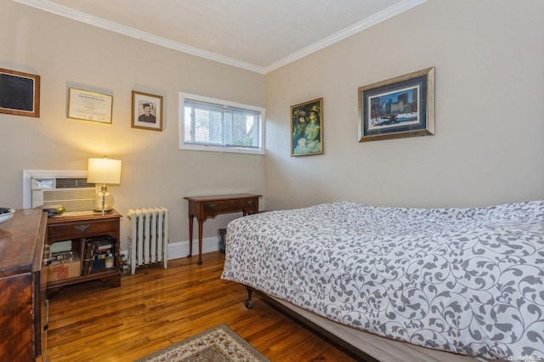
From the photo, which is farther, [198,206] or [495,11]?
[198,206]

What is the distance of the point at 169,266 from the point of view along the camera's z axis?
9.95 feet

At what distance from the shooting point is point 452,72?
2158 millimetres

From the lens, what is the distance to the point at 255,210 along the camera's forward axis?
140 inches

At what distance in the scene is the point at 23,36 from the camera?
93.8 inches

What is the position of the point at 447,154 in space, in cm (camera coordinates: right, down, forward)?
(148, -23, 220)

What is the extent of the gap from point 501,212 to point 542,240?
0.83m

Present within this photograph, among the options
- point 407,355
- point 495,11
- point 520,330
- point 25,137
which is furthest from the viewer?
point 25,137

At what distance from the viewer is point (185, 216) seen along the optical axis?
3.40m

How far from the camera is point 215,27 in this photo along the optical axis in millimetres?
2871

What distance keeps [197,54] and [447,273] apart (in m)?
3.56

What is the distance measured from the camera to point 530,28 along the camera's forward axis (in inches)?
71.4

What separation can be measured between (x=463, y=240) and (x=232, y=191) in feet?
9.90

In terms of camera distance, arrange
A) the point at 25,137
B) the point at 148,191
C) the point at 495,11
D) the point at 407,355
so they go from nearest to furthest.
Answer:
the point at 407,355, the point at 495,11, the point at 25,137, the point at 148,191

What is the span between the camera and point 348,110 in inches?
116

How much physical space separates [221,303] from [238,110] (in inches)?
105

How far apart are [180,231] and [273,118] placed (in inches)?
82.3

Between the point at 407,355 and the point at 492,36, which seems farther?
the point at 492,36

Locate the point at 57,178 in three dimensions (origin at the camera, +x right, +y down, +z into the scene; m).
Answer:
(-2.06, -0.02, 2.52)

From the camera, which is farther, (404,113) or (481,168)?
(404,113)

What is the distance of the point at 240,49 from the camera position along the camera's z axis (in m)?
3.41

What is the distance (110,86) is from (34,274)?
2.77 meters

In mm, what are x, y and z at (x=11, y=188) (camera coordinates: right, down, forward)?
(-2353, 65, 2361)
